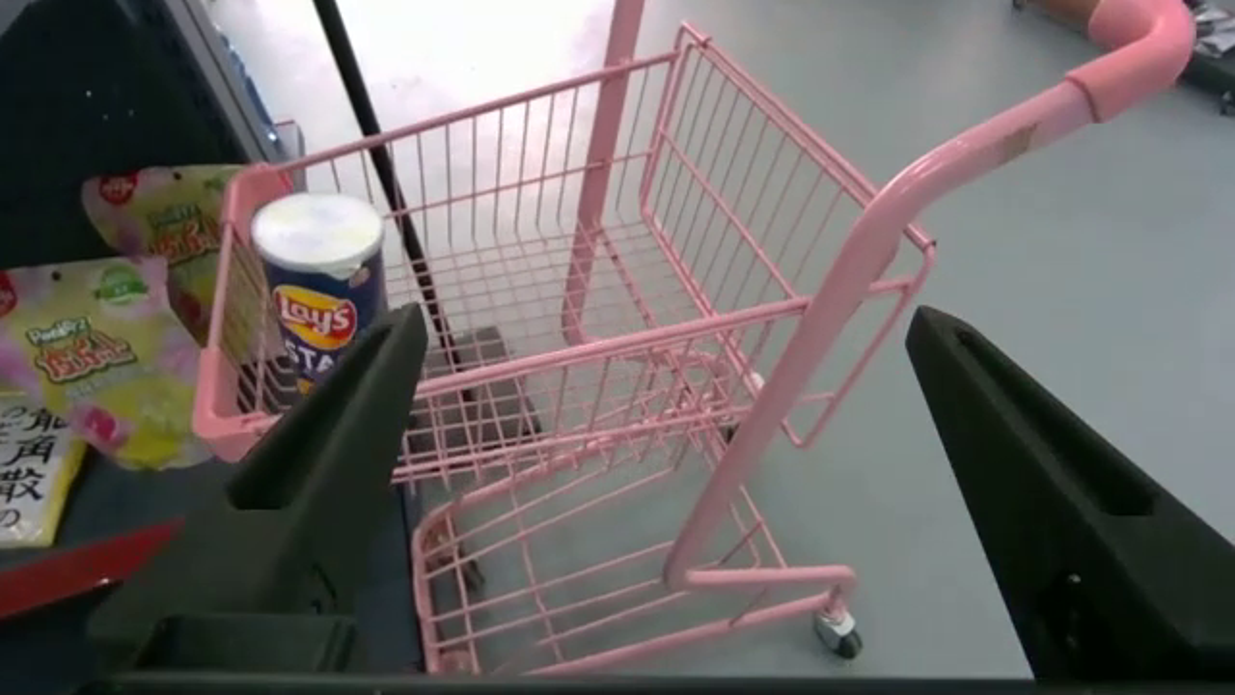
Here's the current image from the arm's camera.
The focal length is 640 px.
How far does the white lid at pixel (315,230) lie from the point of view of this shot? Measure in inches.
~14.1 in
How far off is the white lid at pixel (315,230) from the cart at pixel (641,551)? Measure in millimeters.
~819 mm
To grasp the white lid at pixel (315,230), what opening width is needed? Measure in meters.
~0.069 m
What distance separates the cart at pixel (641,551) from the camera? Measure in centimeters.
~104.3 cm
